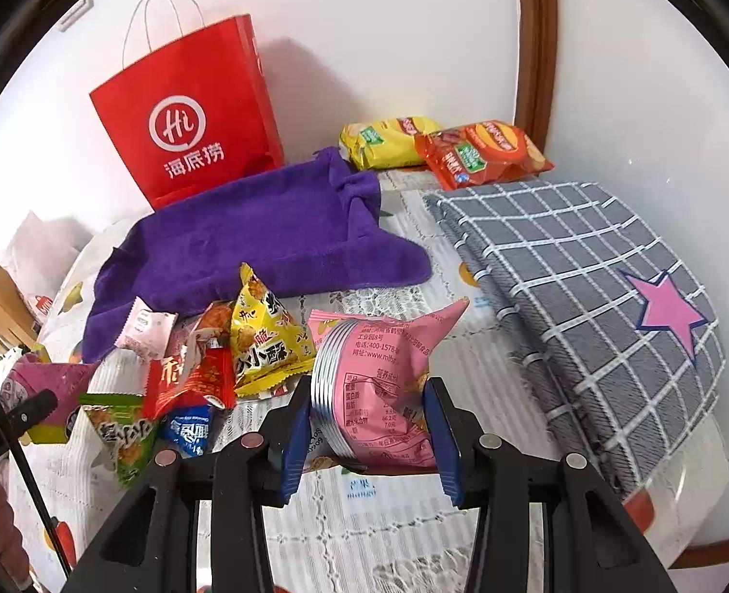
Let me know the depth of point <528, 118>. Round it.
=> 18 in
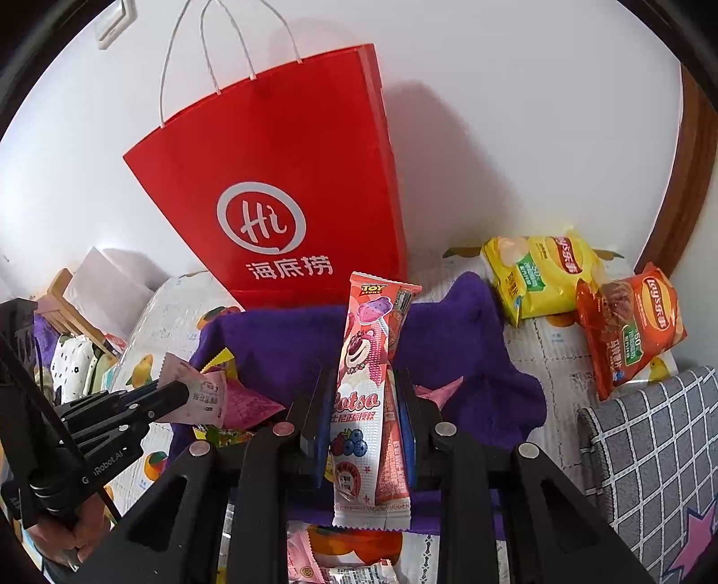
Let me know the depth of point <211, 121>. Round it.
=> 5 in
